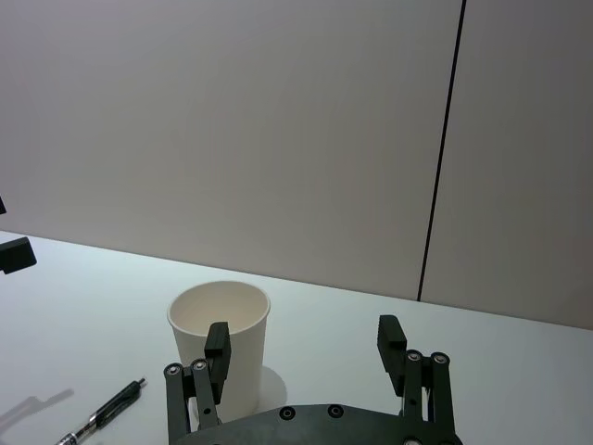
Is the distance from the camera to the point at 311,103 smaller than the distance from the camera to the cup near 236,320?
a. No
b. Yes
a
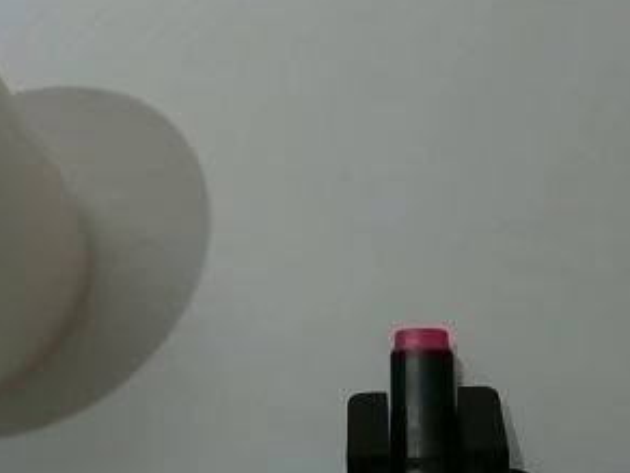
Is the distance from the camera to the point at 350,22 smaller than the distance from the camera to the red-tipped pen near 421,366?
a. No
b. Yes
a
